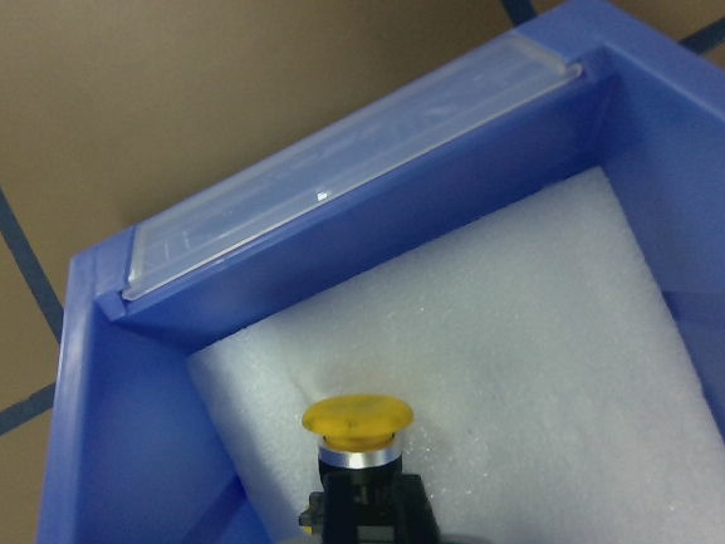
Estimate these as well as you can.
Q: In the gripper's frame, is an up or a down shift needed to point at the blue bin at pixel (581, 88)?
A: up
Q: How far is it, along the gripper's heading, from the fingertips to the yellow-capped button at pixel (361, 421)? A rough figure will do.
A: 3 centimeters
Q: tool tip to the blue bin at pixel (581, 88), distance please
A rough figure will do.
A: 14 centimeters
